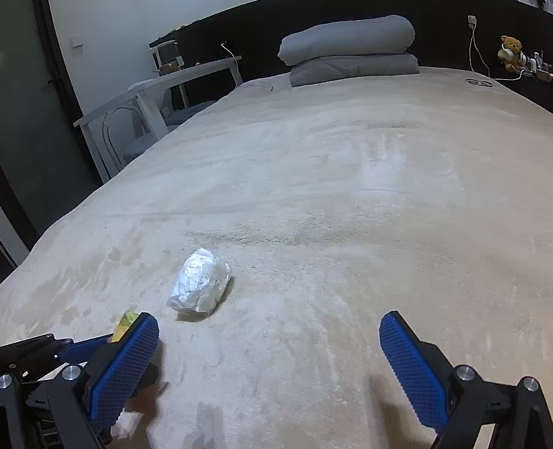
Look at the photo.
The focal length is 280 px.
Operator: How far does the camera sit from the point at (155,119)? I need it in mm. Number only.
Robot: 1022
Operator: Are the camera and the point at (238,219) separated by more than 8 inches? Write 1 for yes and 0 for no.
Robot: 1
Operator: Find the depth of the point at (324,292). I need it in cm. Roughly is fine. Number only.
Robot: 20
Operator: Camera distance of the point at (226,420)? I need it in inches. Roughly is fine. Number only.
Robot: 6
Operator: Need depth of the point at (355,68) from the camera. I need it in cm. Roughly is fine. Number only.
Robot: 109
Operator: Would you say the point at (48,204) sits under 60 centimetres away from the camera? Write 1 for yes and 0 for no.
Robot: 0
